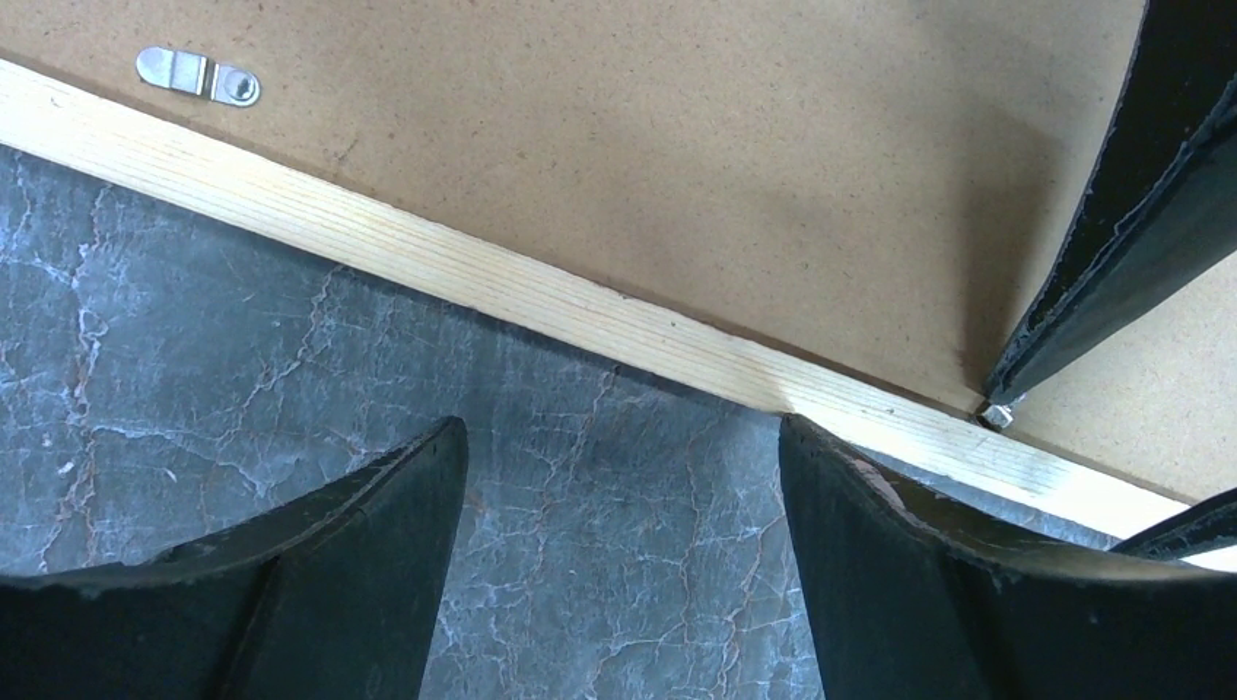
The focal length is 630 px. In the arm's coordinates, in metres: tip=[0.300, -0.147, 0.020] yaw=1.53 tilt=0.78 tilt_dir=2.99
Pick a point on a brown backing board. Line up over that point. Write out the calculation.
Brown backing board: pixel (792, 164)
Going straight down, the gripper lands at: (615, 419)
Offset right in the picture ≈ 0.042 m
Offset up in the picture ≈ 0.063 m
Picture right, in the arm's axes = (cos(yaw), sin(yaw)) = (cos(1.53), sin(1.53)) = (0.041, 0.999)
Picture up, in the arm's axes = (-sin(yaw), cos(yaw)) = (-0.999, 0.041)
Move = offset right × picture right + offset up × picture up = 0.042 × (0.041, 0.999) + 0.063 × (-0.999, 0.041) = (-0.061, 0.045) m
Target = tip + move = (0.300, -0.147) + (-0.061, 0.045) = (0.239, -0.102) m
Distance to move = √((-0.061)² + 0.045²) = 0.076 m
Lined up to begin with (within 0.02 m)? 0.076 ≥ 0.02, so no
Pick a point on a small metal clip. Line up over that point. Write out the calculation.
Small metal clip: pixel (183, 72)
Going straight down, the gripper lands at: (615, 419)
Offset right in the picture ≈ -0.088 m
Offset up in the picture ≈ 0.077 m
Picture right, in the arm's axes = (cos(yaw), sin(yaw)) = (cos(1.53), sin(1.53)) = (0.041, 0.999)
Picture up, in the arm's axes = (-sin(yaw), cos(yaw)) = (-0.999, 0.041)
Move = offset right × picture right + offset up × picture up = -0.088 × (0.041, 0.999) + 0.077 × (-0.999, 0.041) = (-0.081, -0.085) m
Target = tip + move = (0.300, -0.147) + (-0.081, -0.085) = (0.219, -0.232) m
Distance to move = √((-0.081)² + (-0.085)²) = 0.117 m
Lined up to begin with (within 0.02 m)? 0.117 ≥ 0.02, so no
